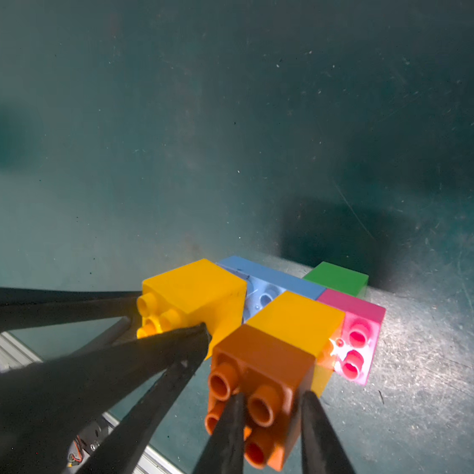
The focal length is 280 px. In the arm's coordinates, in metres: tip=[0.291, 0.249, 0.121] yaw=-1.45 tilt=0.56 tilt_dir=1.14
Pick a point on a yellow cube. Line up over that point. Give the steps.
Yellow cube: pixel (300, 321)
Where the gripper would land: (265, 411)
Offset right in the image ≈ 0.003 m
Offset up in the image ≈ 0.022 m
Image right, in the arm's axes = (cos(yaw), sin(yaw)) = (cos(-1.45), sin(-1.45)) = (0.121, -0.993)
Image up, in the arm's axes = (-sin(yaw), cos(yaw)) = (0.993, 0.121)
Move = offset right × image right + offset up × image up = 0.003 × (0.121, -0.993) + 0.022 × (0.993, 0.121) = (0.022, 0.000) m
Target = tip + move = (0.291, 0.249) + (0.022, 0.000) = (0.313, 0.249) m
Distance to move = √(0.022² + 0.000²) = 0.022 m
Already lined up (within 0.02 m)? 0.022 ≥ 0.02, so no
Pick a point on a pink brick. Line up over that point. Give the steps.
Pink brick: pixel (356, 345)
Where the gripper would land: (265, 411)
Offset right in the image ≈ 0.021 m
Offset up in the image ≈ 0.007 m
Image right, in the arm's axes = (cos(yaw), sin(yaw)) = (cos(-1.45), sin(-1.45)) = (0.121, -0.993)
Image up, in the arm's axes = (-sin(yaw), cos(yaw)) = (0.993, 0.121)
Move = offset right × image right + offset up × image up = 0.021 × (0.121, -0.993) + 0.007 × (0.993, 0.121) = (0.009, -0.020) m
Target = tip + move = (0.291, 0.249) + (0.009, -0.020) = (0.300, 0.229) m
Distance to move = √(0.009² + (-0.020)²) = 0.022 m
Already lined up (within 0.02 m)? 0.022 ≥ 0.02, so no
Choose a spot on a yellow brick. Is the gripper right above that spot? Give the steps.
Yellow brick: pixel (196, 294)
Where the gripper would land: (265, 411)
Offset right in the image ≈ -0.045 m
Offset up in the image ≈ 0.026 m
Image right, in the arm's axes = (cos(yaw), sin(yaw)) = (cos(-1.45), sin(-1.45)) = (0.121, -0.993)
Image up, in the arm's axes = (-sin(yaw), cos(yaw)) = (0.993, 0.121)
Move = offset right × image right + offset up × image up = -0.045 × (0.121, -0.993) + 0.026 × (0.993, 0.121) = (0.020, 0.048) m
Target = tip + move = (0.291, 0.249) + (0.020, 0.048) = (0.311, 0.297) m
Distance to move = √(0.020² + 0.048²) = 0.052 m
Lined up (within 0.02 m)? 0.052 ≥ 0.02, so no
